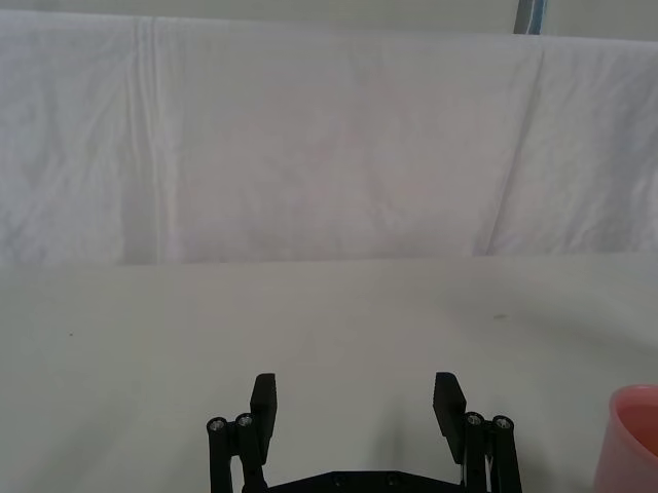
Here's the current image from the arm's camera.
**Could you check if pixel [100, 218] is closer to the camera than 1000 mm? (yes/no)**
Yes.

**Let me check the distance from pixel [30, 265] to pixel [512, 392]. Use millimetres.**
648 mm.

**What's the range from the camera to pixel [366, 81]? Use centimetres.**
53 cm.

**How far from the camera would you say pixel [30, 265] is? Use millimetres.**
586 mm.

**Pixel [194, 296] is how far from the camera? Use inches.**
19 in.

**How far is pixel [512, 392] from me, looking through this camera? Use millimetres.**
359 mm.

